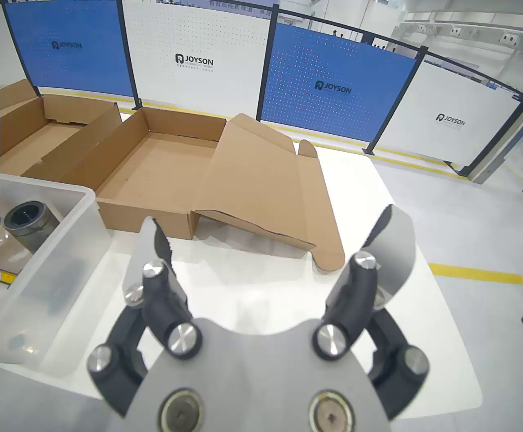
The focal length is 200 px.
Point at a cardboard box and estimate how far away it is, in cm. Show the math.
Pixel: (173, 167)
Edges: (88, 154), (329, 200)
Span in pixels = √((329 - 88)² + (200 - 154)²) = 245 px
Real span ≈ 47.7 cm
Distance from the camera = focal length · real span / span in pixels = 200 · 47.7 / 245 = 38.9 cm
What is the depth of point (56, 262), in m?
0.19
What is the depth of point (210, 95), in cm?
220.8
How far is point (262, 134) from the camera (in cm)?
51.0
